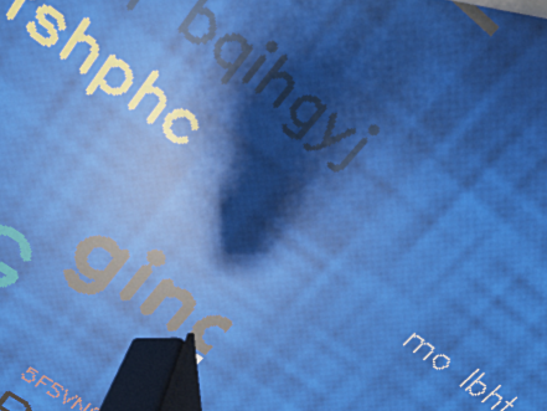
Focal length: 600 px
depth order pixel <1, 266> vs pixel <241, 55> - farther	Pixel <1, 266>
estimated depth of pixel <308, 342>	14.6 cm
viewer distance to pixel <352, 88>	12.2 cm
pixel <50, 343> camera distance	15.0 cm
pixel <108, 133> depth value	12.9 cm
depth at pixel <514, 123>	12.3 cm
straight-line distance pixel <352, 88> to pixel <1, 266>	8.9 cm
